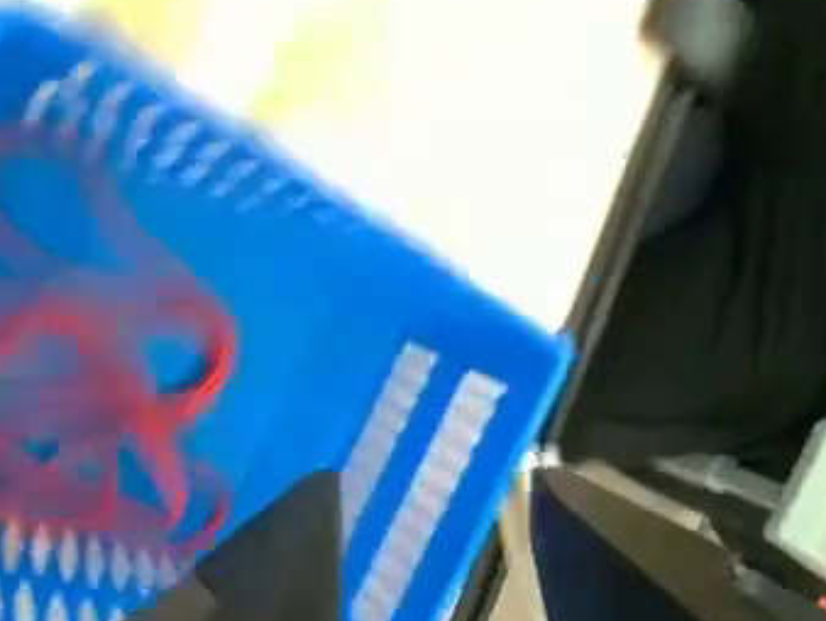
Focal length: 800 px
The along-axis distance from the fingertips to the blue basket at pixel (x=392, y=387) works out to 13 cm.
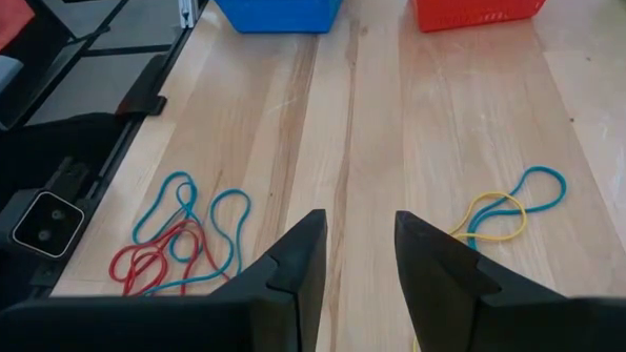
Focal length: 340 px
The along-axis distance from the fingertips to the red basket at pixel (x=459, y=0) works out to 29 cm.
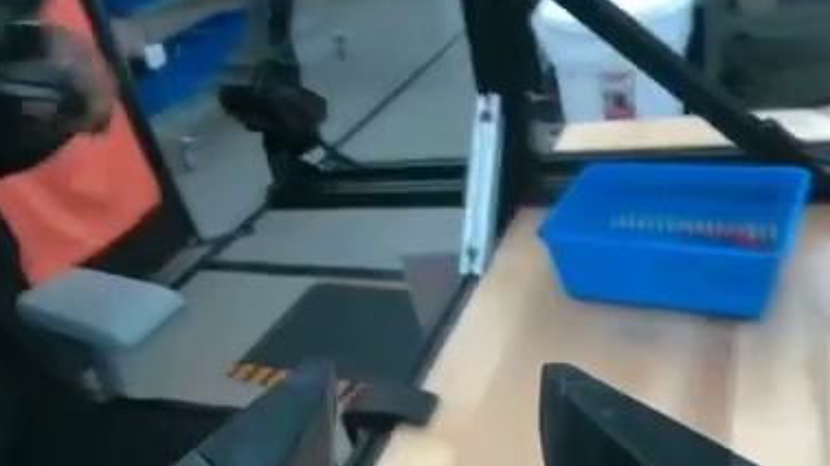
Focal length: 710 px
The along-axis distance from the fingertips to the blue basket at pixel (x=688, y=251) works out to 31 cm.
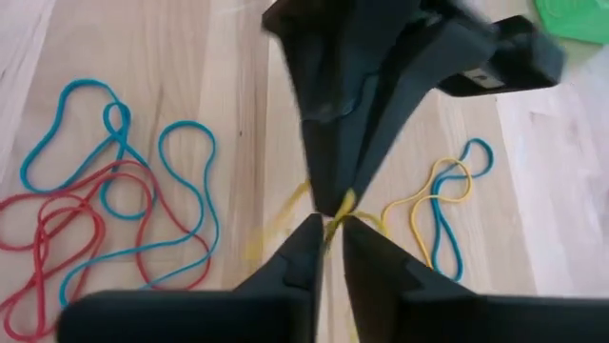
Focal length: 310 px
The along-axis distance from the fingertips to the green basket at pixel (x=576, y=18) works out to 29 cm.
